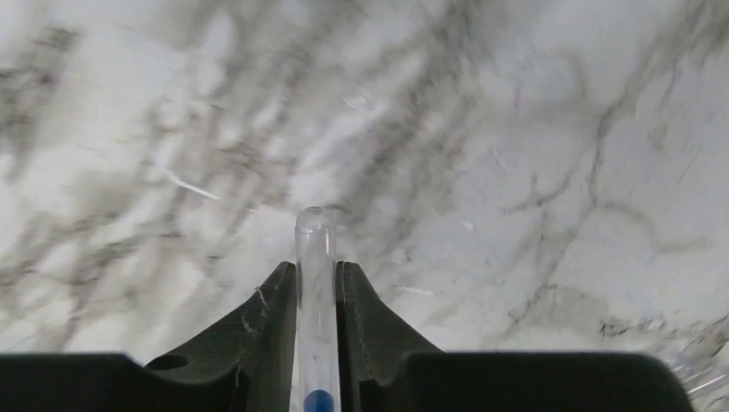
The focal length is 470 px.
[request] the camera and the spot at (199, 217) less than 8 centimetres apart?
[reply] no
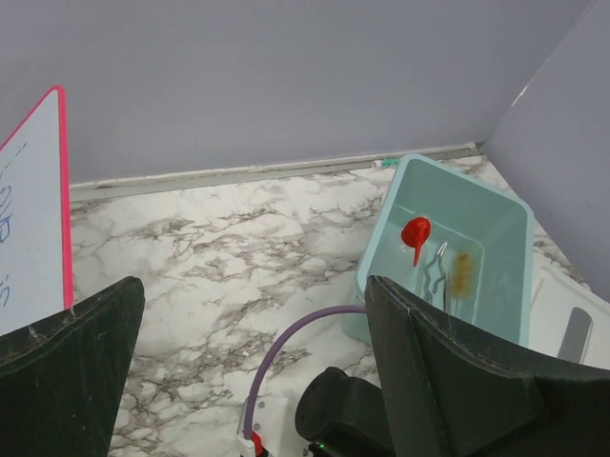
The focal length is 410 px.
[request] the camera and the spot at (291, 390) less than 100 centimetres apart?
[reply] yes
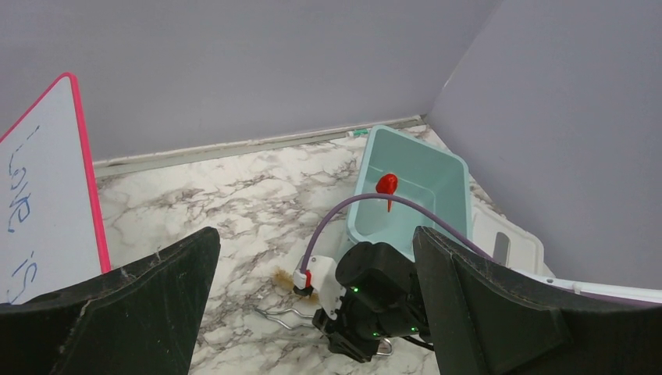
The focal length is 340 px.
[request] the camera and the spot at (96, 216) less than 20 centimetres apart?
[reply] no
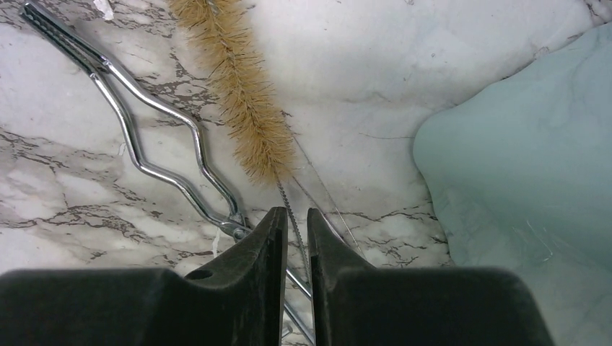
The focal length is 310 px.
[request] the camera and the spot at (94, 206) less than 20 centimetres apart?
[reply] yes
